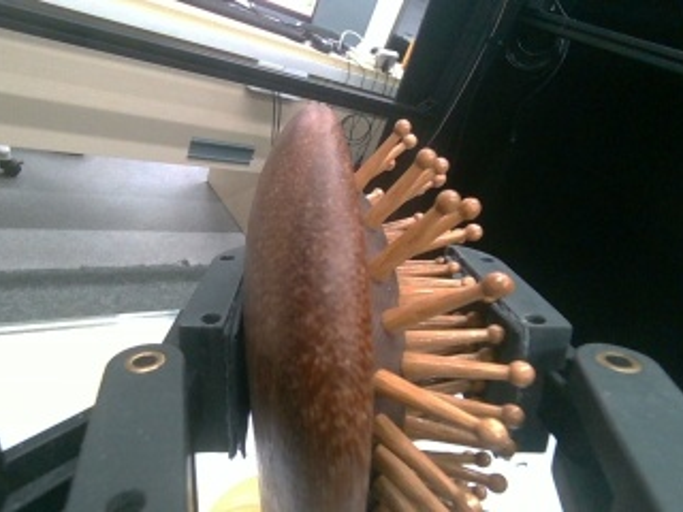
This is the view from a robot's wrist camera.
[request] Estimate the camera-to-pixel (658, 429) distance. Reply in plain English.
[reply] Measured from the camera, pixel (658, 429) is 0.065 m away.
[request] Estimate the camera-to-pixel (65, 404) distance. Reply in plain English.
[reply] Measured from the camera, pixel (65, 404) is 0.285 m away.
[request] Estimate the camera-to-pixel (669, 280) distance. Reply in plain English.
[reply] Measured from the camera, pixel (669, 280) is 1.078 m away.
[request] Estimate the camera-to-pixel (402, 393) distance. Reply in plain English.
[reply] Measured from the camera, pixel (402, 393) is 0.083 m away.
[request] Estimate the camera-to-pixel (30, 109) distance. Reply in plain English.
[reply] Measured from the camera, pixel (30, 109) is 1.056 m away.
